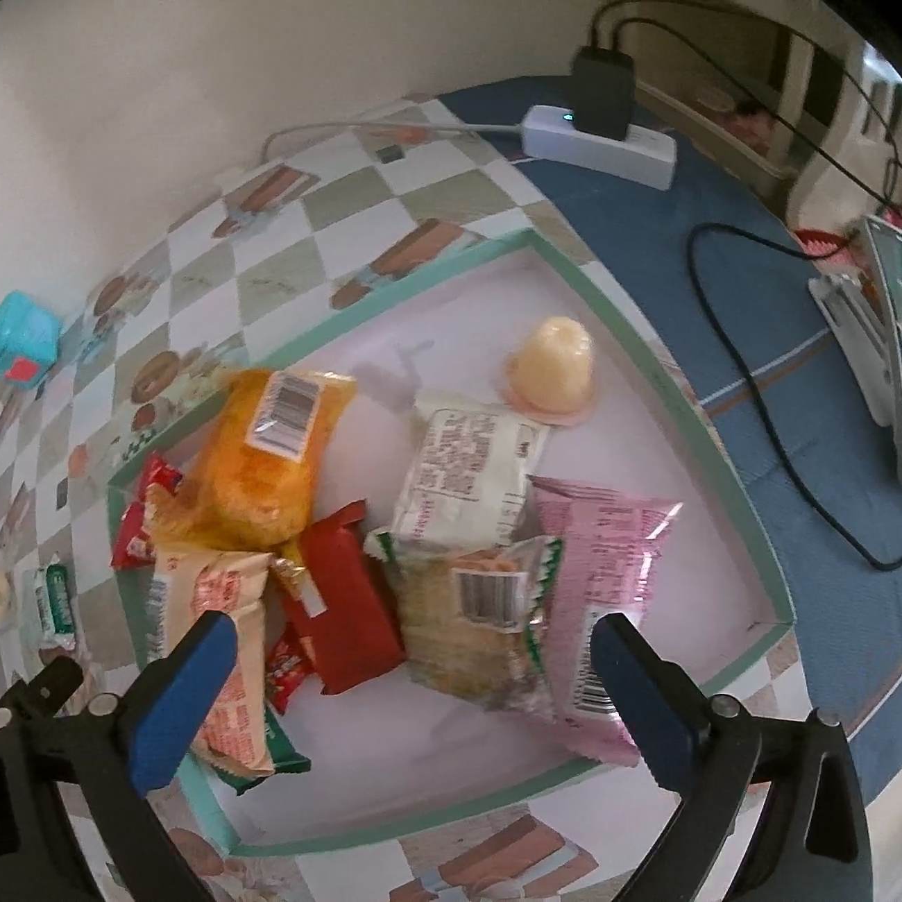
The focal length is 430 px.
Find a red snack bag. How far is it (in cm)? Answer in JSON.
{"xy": [334, 590], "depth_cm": 16.9}
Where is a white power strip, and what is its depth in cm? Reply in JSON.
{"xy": [643, 157], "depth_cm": 19.7}
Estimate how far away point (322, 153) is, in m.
0.290
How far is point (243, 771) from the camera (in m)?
0.142
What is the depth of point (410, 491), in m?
0.180
